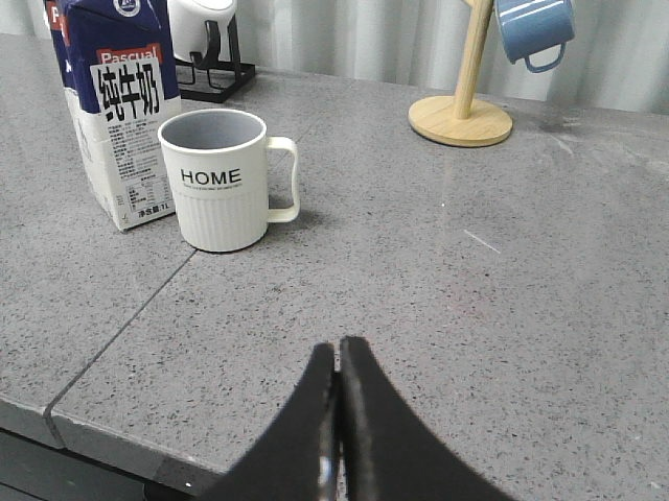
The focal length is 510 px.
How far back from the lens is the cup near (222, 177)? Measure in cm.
38.7 cm.
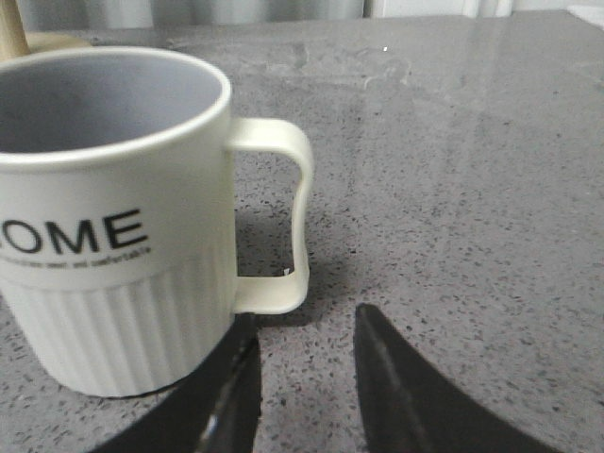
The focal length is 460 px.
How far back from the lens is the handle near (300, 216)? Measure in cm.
15.5 cm.
